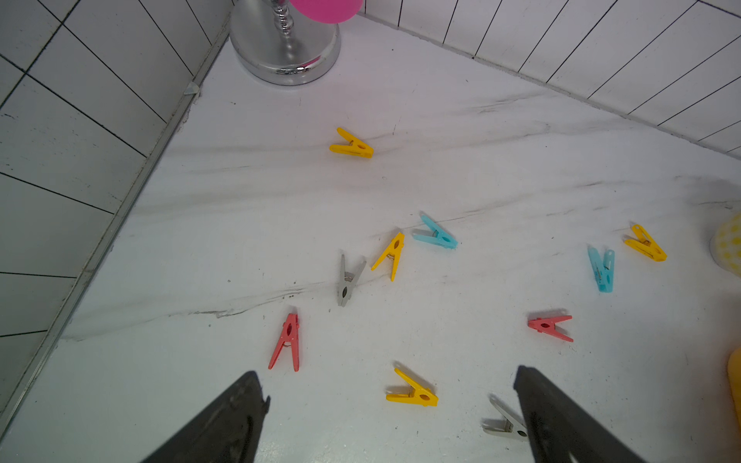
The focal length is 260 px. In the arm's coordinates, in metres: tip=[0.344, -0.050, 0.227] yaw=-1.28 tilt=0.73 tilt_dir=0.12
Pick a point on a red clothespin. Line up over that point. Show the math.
Red clothespin: pixel (289, 336)
Going straight down, the gripper lands at: (352, 326)
Error right in the image ≈ -0.068 m
Error up in the image ≈ -0.008 m
Image right, in the arm's axes = (cos(yaw), sin(yaw)) = (cos(-1.28), sin(-1.28)) = (0.287, -0.958)
Image up, in the arm's axes = (-sin(yaw), cos(yaw)) = (0.958, 0.287)
Move = error right · image right + error up · image up = -0.068 · (0.287, -0.958) + (-0.008) · (0.958, 0.287) = (-0.027, 0.063) m
Goal = tip + move = (0.344, -0.050) + (-0.027, 0.063) = (0.317, 0.013) m
Length of the move = √((-0.027)² + 0.063²) = 0.069 m
Lined up already (within 0.02 m)? 0.069 ≥ 0.02, so no
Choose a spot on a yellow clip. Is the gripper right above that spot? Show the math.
Yellow clip: pixel (359, 148)
Going straight down, the gripper lands at: (352, 326)
Error right in the image ≈ 0.002 m
Error up in the image ≈ 0.209 m
Image right, in the arm's axes = (cos(yaw), sin(yaw)) = (cos(-1.28), sin(-1.28)) = (0.287, -0.958)
Image up, in the arm's axes = (-sin(yaw), cos(yaw)) = (0.958, 0.287)
Move = error right · image right + error up · image up = 0.002 · (0.287, -0.958) + 0.209 · (0.958, 0.287) = (0.201, 0.058) m
Goal = tip + move = (0.344, -0.050) + (0.201, 0.058) = (0.545, 0.008) m
Length of the move = √(0.201² + 0.058²) = 0.209 m
Lined up (within 0.02 m)? 0.209 ≥ 0.02, so no
